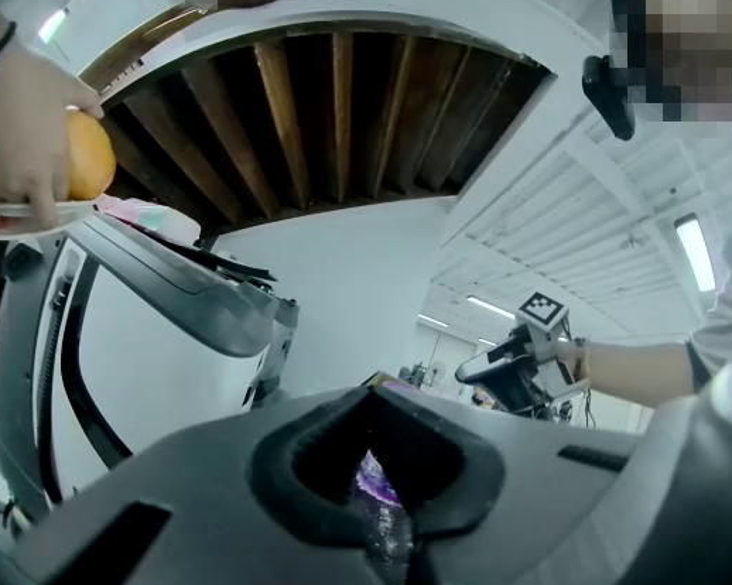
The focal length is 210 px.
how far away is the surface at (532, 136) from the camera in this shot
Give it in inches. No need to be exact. 34 in
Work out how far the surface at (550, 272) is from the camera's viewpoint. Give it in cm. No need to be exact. 234 cm
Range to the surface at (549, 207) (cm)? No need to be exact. 149 cm
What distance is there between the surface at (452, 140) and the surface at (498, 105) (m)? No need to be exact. 0.36 m
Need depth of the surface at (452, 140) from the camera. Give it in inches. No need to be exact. 45 in
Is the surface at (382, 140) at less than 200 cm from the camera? Yep
